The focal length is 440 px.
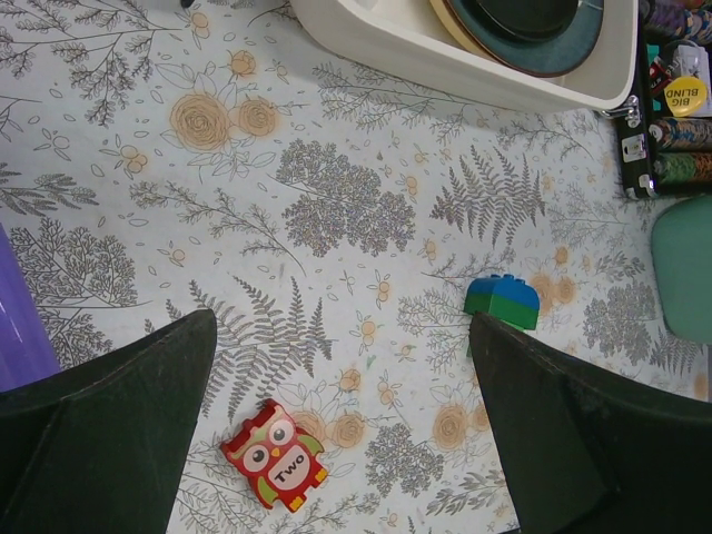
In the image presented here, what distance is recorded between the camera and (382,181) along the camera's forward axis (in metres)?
0.37

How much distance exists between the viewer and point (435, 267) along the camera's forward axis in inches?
15.41

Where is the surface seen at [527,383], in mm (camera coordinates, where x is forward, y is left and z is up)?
(103, -43, -27)

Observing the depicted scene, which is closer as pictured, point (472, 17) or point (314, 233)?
point (314, 233)

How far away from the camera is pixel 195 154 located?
296 millimetres

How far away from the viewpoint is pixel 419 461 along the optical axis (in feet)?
1.24

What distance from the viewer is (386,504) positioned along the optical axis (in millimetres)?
360

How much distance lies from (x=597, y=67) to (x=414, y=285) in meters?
0.29

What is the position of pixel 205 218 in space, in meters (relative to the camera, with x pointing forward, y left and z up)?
(0.298, 0.097, 0.036)

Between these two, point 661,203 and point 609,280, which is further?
point 661,203

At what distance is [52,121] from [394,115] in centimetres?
25.0

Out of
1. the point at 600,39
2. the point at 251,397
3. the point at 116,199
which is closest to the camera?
the point at 116,199

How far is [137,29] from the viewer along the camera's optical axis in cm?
28.1

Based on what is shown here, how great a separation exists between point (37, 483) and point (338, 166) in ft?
1.01

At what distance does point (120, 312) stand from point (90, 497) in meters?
0.22

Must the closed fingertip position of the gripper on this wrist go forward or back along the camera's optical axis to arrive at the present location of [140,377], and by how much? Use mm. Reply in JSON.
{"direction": "back", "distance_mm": 52}

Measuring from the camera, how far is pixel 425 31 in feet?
1.28

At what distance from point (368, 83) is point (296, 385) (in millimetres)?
251

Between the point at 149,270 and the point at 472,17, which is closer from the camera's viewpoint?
the point at 149,270

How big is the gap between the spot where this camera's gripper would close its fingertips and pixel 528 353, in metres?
0.06

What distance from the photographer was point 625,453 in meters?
0.07

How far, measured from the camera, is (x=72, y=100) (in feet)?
0.86

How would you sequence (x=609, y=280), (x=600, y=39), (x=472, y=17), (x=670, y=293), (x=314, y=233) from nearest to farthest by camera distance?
(x=314, y=233) < (x=472, y=17) < (x=600, y=39) < (x=609, y=280) < (x=670, y=293)

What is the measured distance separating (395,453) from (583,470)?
31.0 centimetres

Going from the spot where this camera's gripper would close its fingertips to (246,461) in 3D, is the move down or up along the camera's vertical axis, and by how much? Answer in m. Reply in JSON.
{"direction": "down", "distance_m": 0.108}

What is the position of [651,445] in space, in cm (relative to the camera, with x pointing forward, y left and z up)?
(6.1, -4.3, -2.5)

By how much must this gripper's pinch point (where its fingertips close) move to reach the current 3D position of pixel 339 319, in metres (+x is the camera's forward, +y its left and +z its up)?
(0.195, 0.004, -0.020)
